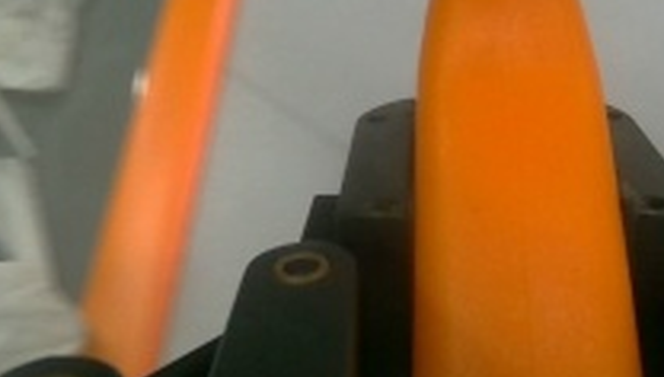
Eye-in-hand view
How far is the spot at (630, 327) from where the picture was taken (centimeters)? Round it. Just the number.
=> 7
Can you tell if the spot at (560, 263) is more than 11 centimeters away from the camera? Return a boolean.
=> False
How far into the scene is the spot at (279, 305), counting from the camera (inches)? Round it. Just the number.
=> 3
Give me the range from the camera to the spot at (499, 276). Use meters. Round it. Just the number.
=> 0.07
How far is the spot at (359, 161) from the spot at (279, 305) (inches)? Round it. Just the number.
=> 1
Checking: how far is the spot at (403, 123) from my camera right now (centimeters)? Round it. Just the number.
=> 10
